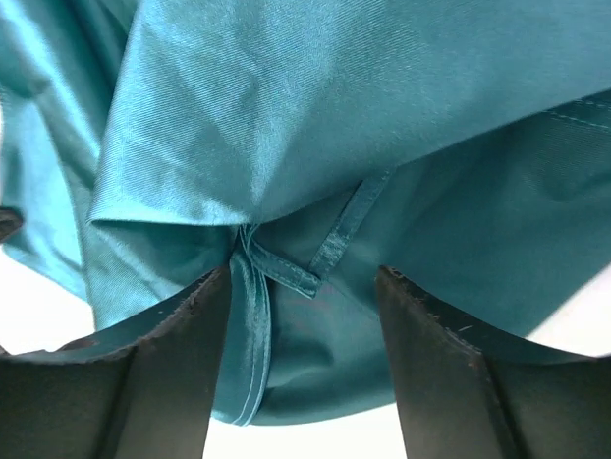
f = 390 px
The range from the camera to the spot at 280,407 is 7.2 in.
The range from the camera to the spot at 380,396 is 6.7 in.
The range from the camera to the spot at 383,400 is 6.7 in.
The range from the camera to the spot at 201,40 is 4.6 in.
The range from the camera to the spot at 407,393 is 4.3 in.
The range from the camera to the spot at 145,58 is 4.7 in.
